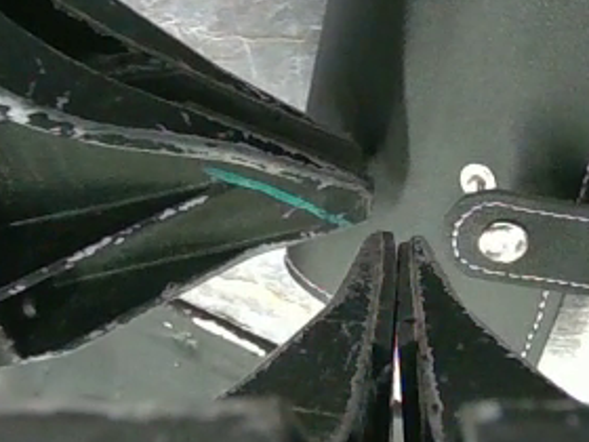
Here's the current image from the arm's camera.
From the viewpoint of this photo, the surface at (263, 388) is 0.085 m away.
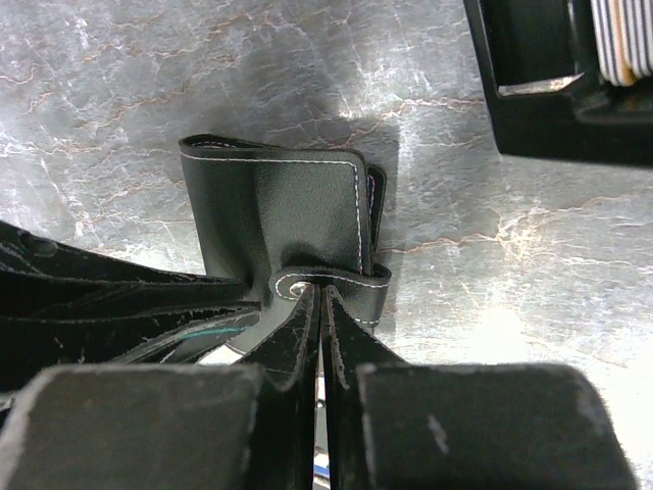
From the viewpoint of this photo, the surface at (392, 100) is 0.127 m away.
